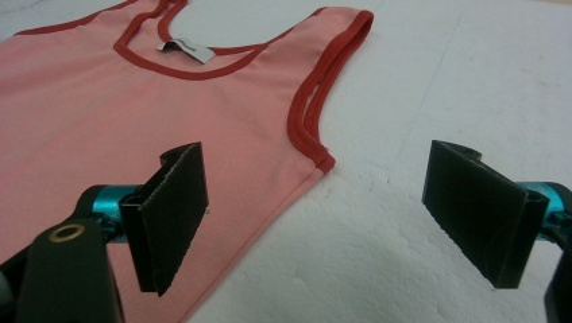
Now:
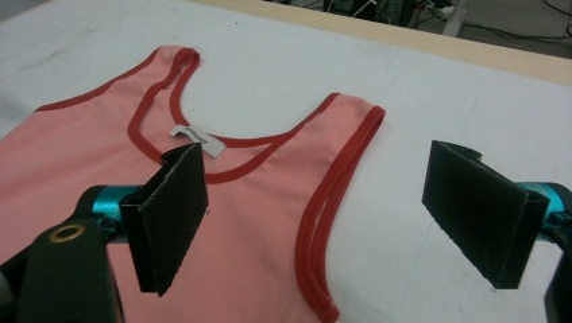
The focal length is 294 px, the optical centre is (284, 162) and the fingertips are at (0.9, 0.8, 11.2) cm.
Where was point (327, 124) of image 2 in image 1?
[316, 24]
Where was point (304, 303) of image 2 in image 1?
[297, 153]
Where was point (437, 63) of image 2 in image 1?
out of view
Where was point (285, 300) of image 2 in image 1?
[277, 156]
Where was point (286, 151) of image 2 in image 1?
[276, 47]
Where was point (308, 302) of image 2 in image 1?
[302, 151]
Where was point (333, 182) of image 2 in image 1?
[325, 68]
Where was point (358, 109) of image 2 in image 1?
[346, 15]
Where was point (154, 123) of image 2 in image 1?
[141, 41]
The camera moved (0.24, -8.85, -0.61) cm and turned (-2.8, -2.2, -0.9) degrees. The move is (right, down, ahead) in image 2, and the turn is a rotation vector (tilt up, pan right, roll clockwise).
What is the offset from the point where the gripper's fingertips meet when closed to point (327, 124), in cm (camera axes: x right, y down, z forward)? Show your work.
Match in image 1: (316, 24)
Lens distortion: small
Corrected for the turn = (316, 24) rotated by (2.8, 2.2, 0.9) degrees = (331, 6)
Disparity in y = 6 - 124 = -118 px
Pixels from centre = 6 - 162 = -156 px
Depth = (focal length * move down - pixels from centre * move ahead) / disparity = (294 * (-8.85) - (-156) * (-0.61)) / (-118) = (-2601.9 - 95.16) / (-118) = -2697.06 / (-118) = 22.9 cm
Right of the camera = (x - centre x) * depth / focal length = (327 - 284) * 22.9 / 294 = 3.3 cm
Down from the camera = (y - centre y) * depth / focal length = (124 - 162) * 22.9 / 294 = -3.0 cm
From the fingertips = (right, down, depth) - fingertips = (3.3, -3.0, 22.9) - (0.9, 0.8, 11.2) = (2.4, -3.8, 11.7) cm
If I closed now, would that point be between the fingertips? no
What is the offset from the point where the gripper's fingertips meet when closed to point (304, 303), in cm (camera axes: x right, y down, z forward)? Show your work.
Match in image 1: (297, 153)
Lens distortion: small
Corrected for the turn = (297, 153) rotated by (2.8, 2.2, 0.9) degrees = (309, 139)
Disparity in y = 139 - 303 = -164 px
Pixels from centre = 139 - 162 = -23 px
Depth = (focal length * move down - pixels from centre * move ahead) / disparity = (294 * (-8.85) - (-23) * (-0.61)) / (-164) = (-2601.9 - 14.03) / (-164) = -2615.93 / (-164) = 16.0 cm
Right of the camera = (x - centre x) * depth / focal length = (304 - 284) * 16.0 / 294 = 1.1 cm
Down from the camera = (y - centre y) * depth / focal length = (303 - 162) * 16.0 / 294 = 7.7 cm
From the fingertips = (right, down, depth) - fingertips = (1.1, 7.7, 16.0) - (0.9, 0.8, 11.2) = (0.2, 6.9, 4.8) cm
If I closed now, would that point be between the fingertips? no
